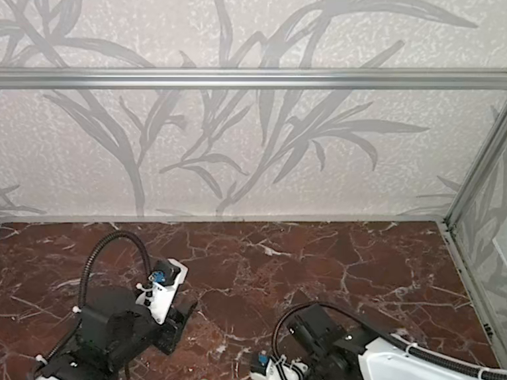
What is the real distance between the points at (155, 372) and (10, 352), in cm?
30.3
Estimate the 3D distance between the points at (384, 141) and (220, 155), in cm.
37.4
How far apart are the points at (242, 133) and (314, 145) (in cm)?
17.2
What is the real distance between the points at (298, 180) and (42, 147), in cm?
61.4
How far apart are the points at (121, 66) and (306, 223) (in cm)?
58.6
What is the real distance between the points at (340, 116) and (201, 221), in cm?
41.3
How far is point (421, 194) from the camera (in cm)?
123.5
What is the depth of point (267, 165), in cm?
116.3
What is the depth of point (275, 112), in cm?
105.4
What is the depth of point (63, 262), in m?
1.16
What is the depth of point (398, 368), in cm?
59.2
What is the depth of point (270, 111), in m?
1.05
